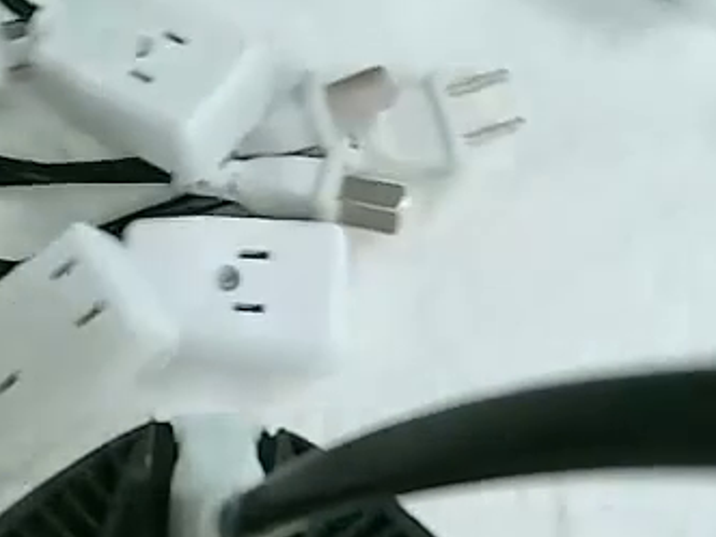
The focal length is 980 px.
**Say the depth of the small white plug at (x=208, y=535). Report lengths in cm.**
approx. 11.5 cm

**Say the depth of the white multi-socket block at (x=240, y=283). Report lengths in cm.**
approx. 20.7 cm

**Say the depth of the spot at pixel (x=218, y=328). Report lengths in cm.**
approx. 20.4 cm

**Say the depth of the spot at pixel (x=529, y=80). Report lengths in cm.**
approx. 24.8 cm

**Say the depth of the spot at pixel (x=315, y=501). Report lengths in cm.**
approx. 8.9 cm

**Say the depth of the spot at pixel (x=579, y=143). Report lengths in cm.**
approx. 24.3 cm

